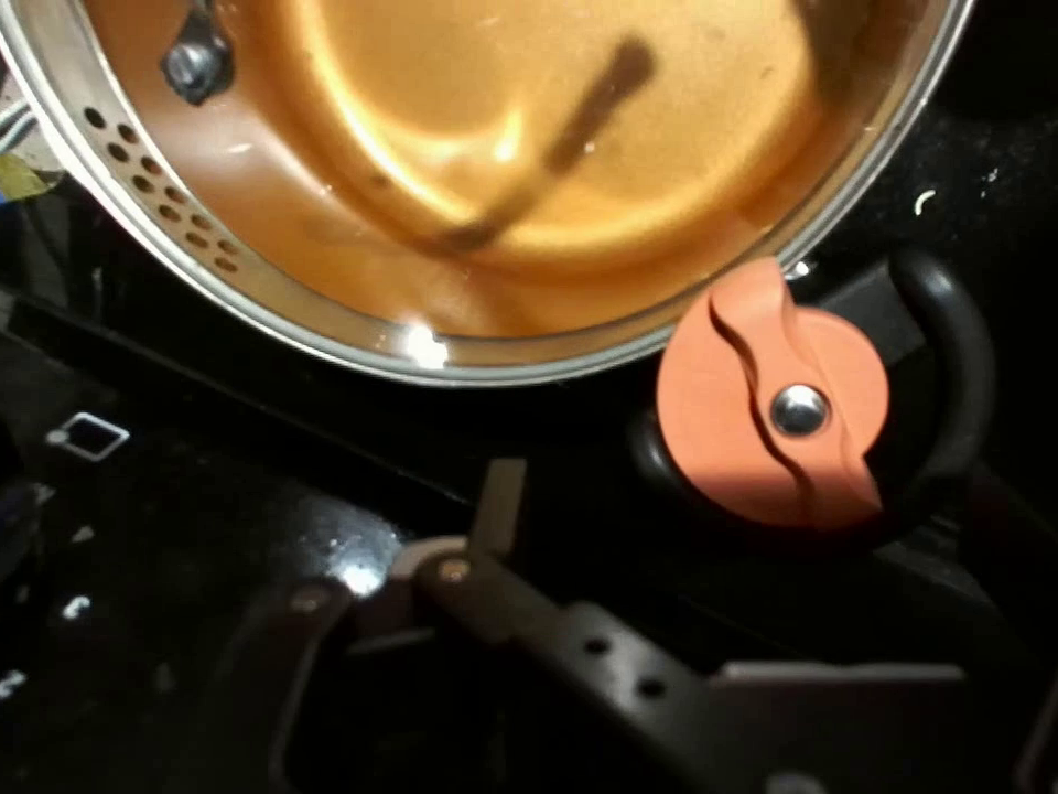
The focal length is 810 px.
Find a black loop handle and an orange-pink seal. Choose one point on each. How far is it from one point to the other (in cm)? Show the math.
Black loop handle: at (967, 365), depth ≈ 17.4 cm
Orange-pink seal: at (722, 437), depth ≈ 18.4 cm
Gap in the image plane ≈ 5.4 cm
Depth gap = 18.4 − 17.4 = 1.0 cm
Total distance = √(gap in the image plane² + depth gap²) = √(5.4² + 1.0²) = 5.5 cm
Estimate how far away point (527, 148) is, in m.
0.314
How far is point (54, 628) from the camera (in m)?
0.159
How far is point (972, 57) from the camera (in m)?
0.289
